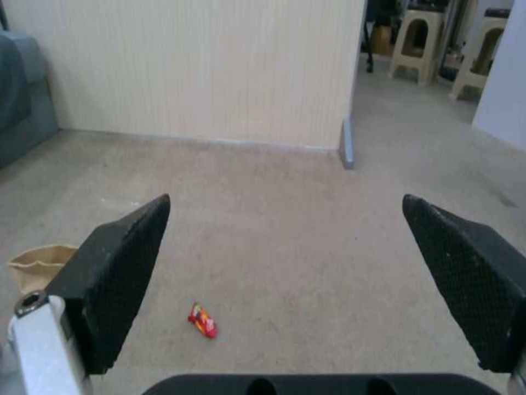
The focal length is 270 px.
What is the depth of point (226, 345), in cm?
48.7
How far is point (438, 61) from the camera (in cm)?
251.3
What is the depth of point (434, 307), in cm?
57.3
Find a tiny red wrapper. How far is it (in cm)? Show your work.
Position in the image: (203, 321)
Edge pixels: (191, 309), (216, 334)
Span in the image = sqrt((216 - 191)^2 + (334 - 309)^2) = 35 px
Actual span ≈ 6.8 cm
Distance = focal length * actual span / span in the image = 270 * 6.8 / 35 = 52.5 cm
